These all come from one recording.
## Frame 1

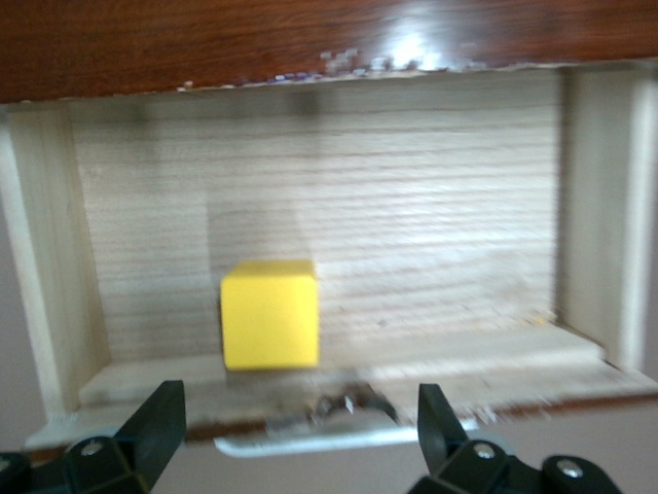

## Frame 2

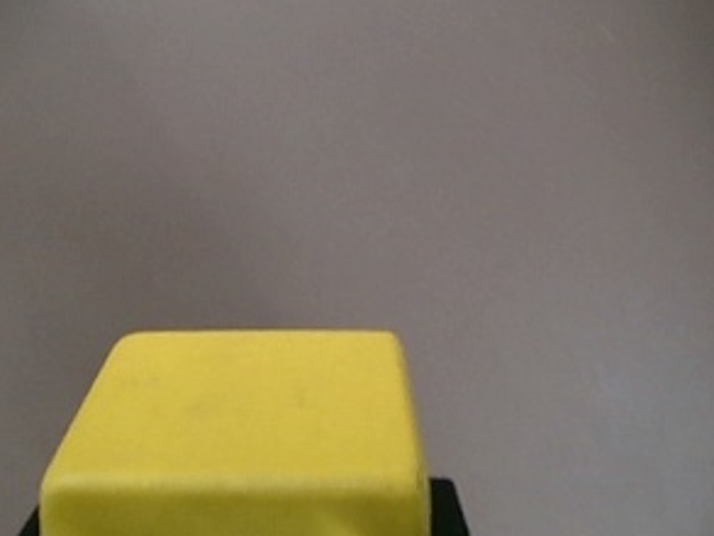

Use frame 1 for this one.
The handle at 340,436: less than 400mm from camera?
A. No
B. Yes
B
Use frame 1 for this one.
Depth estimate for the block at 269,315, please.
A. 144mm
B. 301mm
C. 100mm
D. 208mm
D
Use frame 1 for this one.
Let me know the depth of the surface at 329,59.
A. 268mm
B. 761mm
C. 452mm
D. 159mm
D
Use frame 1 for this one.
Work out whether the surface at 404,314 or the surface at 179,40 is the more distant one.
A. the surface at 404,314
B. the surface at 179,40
A
